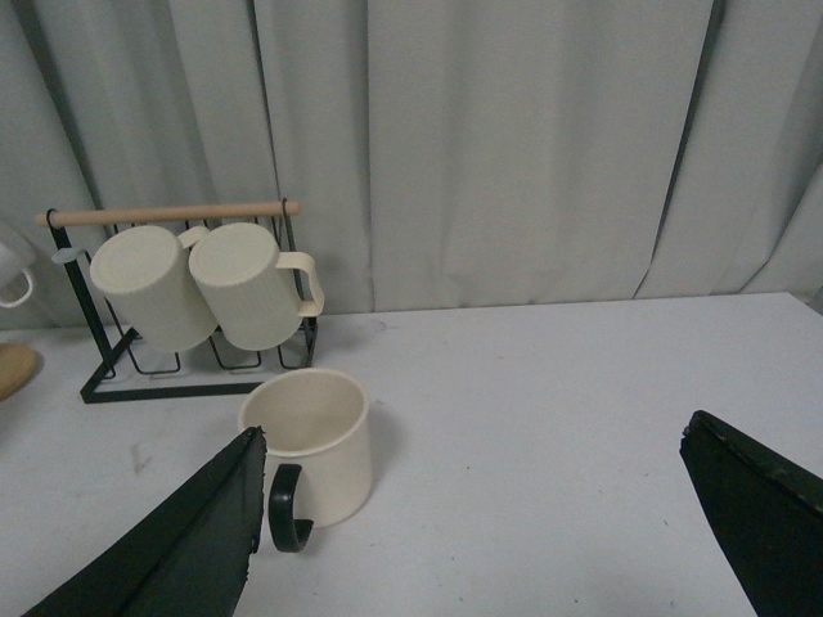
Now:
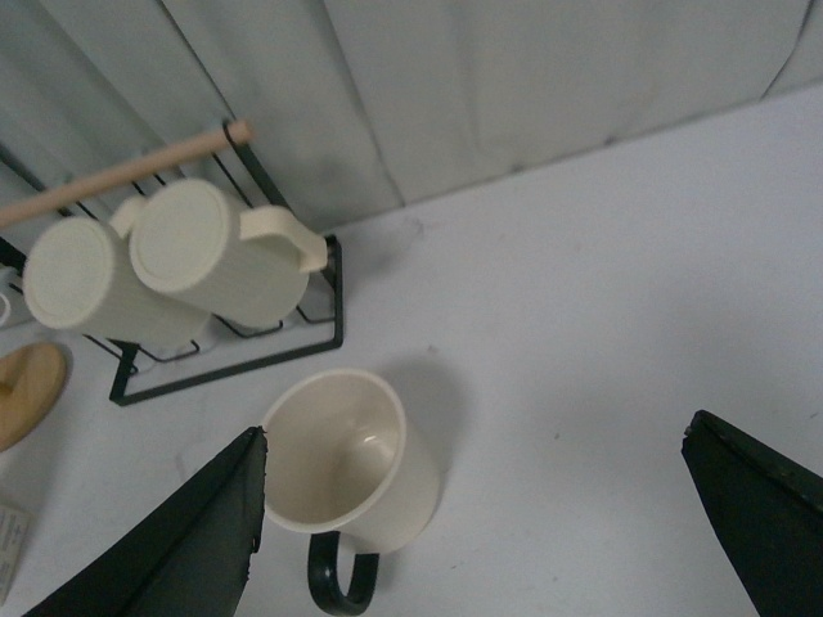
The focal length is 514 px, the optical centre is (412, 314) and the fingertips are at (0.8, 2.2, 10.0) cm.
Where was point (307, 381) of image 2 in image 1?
[294, 373]
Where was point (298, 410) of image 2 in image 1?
[276, 399]
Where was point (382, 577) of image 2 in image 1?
[311, 544]
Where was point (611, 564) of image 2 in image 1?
[497, 552]
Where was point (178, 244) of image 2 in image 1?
[229, 258]
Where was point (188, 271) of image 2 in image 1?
[229, 276]
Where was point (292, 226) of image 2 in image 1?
[312, 271]
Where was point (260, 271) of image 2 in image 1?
[273, 299]
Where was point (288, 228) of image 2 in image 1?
[310, 270]
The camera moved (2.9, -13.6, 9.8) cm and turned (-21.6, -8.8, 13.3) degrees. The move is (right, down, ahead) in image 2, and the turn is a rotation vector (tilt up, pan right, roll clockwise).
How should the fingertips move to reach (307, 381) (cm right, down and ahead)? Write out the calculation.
In image 1: (294, 373)
Lens distortion: small
With the camera's turn undone = (294, 373) rotated by (21.6, 8.8, -13.3) degrees = (367, 195)
Disparity in y = 195 - 381 = -186 px
Pixels from centre = 195 - 314 = -119 px
Depth = (focal length * move down - pixels from centre * move ahead) / disparity = (514 * (-13.6) - (-119) * 9.8) / (-186) = (-6990.4 - (-1166.2)) / (-186) = -5824.2 / (-186) = 31.3 cm
Right of the camera = (x - centre x) * depth / focal length = (307 - 412) * 31.3 / 514 = -6.4 cm
Down from the camera = (y - centre y) * depth / focal length = (381 - 314) * 31.3 / 514 = 4.1 cm
Offset = (right, down, depth) - fingertips = (-6.4, 4.1, 31.3) - (0.8, 2.2, 10.0) = (-7.2, 1.9, 21.3) cm
Is that point where the fingertips would close? no
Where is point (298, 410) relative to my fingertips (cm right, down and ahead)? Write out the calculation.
In image 1: (276, 399)
Lens distortion: small
With the camera's turn undone = (276, 399) rotated by (21.6, 8.8, -13.3) degrees = (358, 224)
Disparity in y = 224 - 410 = -186 px
Pixels from centre = 224 - 314 = -90 px
Depth = (focal length * move down - pixels from centre * move ahead) / disparity = (514 * (-13.6) - (-90) * 9.8) / (-186) = (-6990.4 - (-882)) / (-186) = -6108.4 / (-186) = 32.8 cm
Right of the camera = (x - centre x) * depth / focal length = (298 - 412) * 32.8 / 514 = -7.3 cm
Down from the camera = (y - centre y) * depth / focal length = (410 - 314) * 32.8 / 514 = 6.1 cm
Offset = (right, down, depth) - fingertips = (-7.3, 6.1, 32.8) - (0.8, 2.2, 10.0) = (-8.1, 3.9, 22.8) cm
Is that point where the fingertips would close? no
